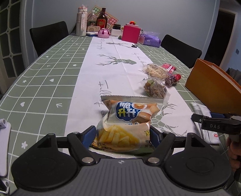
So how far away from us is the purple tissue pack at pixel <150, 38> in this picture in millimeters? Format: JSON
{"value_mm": 722}
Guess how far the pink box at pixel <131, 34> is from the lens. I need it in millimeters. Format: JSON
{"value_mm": 694}
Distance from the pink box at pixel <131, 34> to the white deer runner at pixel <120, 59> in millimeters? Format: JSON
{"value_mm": 416}
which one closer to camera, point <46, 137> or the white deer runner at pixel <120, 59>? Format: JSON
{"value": "point <46, 137>"}
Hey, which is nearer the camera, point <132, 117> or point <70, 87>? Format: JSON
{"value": "point <132, 117>"}
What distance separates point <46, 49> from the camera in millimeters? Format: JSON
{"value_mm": 506}
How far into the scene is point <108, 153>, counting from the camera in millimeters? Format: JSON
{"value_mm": 127}
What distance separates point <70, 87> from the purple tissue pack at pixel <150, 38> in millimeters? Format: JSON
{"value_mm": 718}
